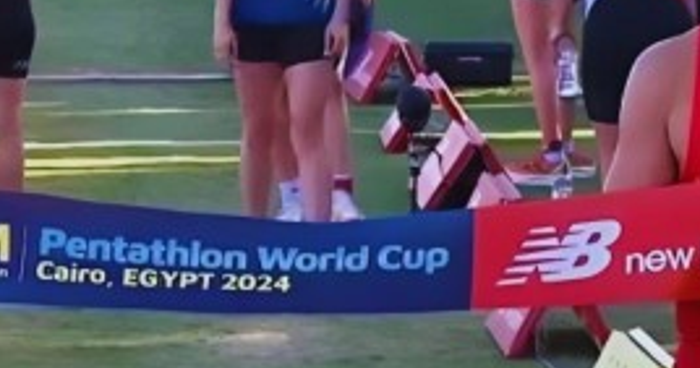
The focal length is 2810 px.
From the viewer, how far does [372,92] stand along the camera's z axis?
15212mm

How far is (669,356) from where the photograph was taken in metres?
8.58

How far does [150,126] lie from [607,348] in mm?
6504

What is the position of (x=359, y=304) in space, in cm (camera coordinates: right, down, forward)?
(2, 23, 549)

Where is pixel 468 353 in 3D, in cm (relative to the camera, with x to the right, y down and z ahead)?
(42, 60, 994)

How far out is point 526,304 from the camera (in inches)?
213

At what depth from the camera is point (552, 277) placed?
17.7 ft

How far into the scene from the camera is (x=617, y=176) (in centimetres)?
523

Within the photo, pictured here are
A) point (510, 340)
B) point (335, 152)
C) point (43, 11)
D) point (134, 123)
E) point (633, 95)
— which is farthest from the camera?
point (43, 11)

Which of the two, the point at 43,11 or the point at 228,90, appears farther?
the point at 43,11

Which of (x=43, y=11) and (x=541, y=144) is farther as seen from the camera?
(x=43, y=11)

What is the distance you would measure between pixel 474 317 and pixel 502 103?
17.3ft

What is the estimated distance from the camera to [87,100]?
1576 centimetres

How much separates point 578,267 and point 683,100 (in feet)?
1.45

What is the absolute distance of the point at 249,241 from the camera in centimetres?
550

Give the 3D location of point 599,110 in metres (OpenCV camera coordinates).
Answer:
(0.99, -0.29, 11.17)

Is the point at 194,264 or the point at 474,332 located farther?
the point at 474,332

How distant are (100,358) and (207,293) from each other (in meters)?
4.41

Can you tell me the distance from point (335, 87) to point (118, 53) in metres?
6.06

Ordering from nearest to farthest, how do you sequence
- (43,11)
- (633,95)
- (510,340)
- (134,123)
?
(633,95)
(510,340)
(134,123)
(43,11)

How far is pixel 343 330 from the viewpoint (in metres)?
10.4

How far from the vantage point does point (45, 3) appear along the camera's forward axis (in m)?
19.5

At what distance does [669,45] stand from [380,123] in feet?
32.0
